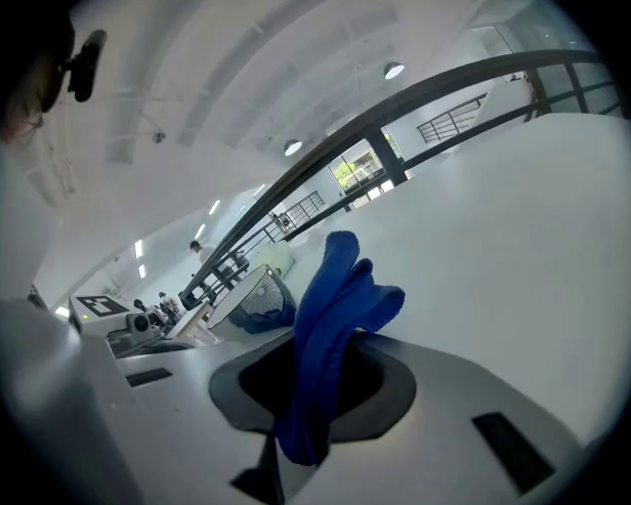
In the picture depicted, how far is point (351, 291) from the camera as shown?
0.093 metres

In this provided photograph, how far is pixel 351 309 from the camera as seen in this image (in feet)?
0.285

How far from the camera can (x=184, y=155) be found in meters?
2.553

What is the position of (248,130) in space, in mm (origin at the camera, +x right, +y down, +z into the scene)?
(-1819, -3315, 3412)

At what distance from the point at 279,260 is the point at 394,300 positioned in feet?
1.061

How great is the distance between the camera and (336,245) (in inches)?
3.94

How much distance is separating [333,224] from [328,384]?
1.446 feet

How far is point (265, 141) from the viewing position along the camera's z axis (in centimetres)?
414.7

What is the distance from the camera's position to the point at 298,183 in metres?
0.630

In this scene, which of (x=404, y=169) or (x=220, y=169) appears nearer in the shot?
(x=404, y=169)

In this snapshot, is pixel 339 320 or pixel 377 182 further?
pixel 377 182

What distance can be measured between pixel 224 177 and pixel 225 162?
43.8 centimetres

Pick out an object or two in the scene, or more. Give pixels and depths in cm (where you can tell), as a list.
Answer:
- cloth [332, 323]: 8.4 cm
- mug [249, 296]

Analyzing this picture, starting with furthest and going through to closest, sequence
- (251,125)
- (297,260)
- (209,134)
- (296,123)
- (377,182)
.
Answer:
(296,123) → (251,125) → (209,134) → (377,182) → (297,260)

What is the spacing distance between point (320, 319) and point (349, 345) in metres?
0.025

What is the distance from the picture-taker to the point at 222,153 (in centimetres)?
336.7

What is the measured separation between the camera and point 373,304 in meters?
0.088

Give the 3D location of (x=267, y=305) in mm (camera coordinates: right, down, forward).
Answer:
(-50, 55, 153)
